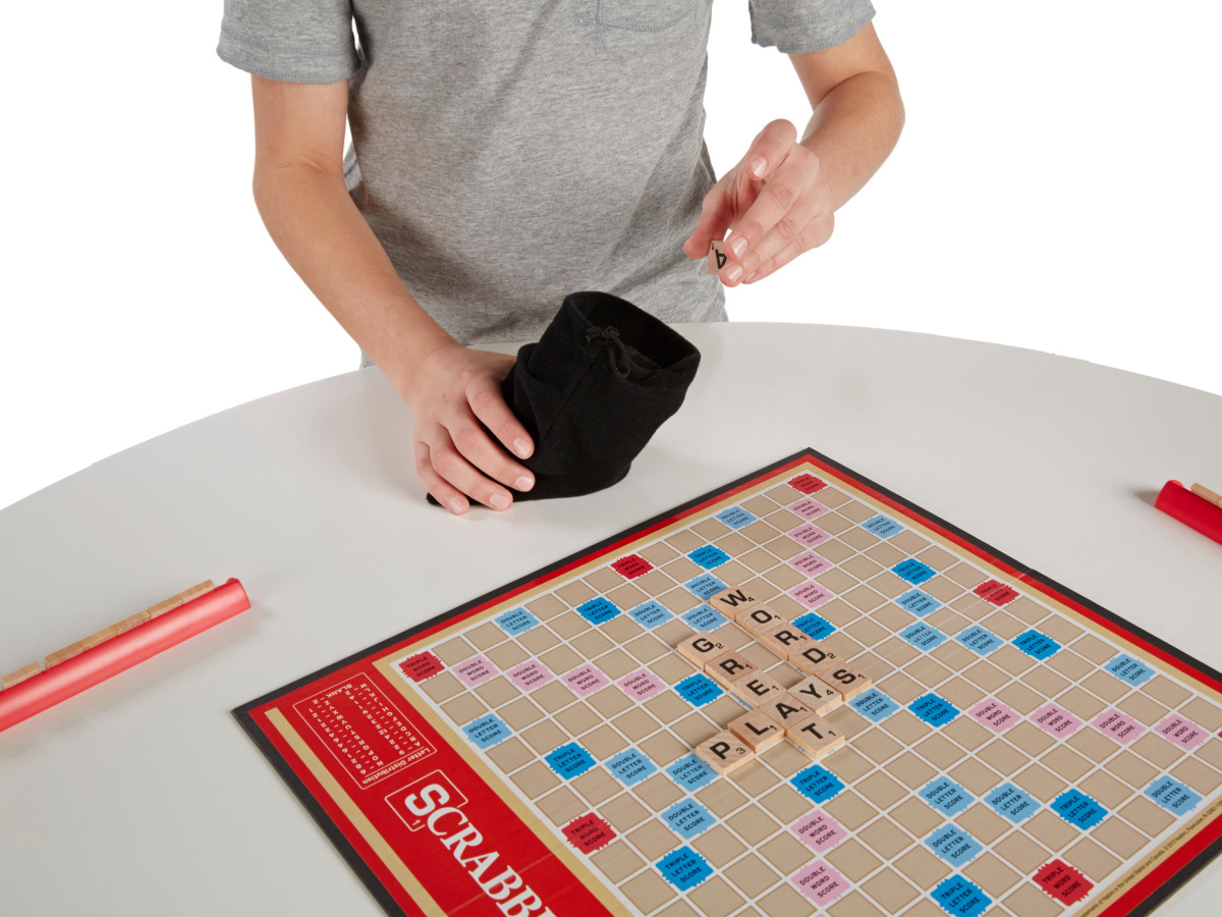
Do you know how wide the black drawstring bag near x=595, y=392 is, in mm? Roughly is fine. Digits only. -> 135
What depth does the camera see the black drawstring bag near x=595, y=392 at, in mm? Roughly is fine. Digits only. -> 935
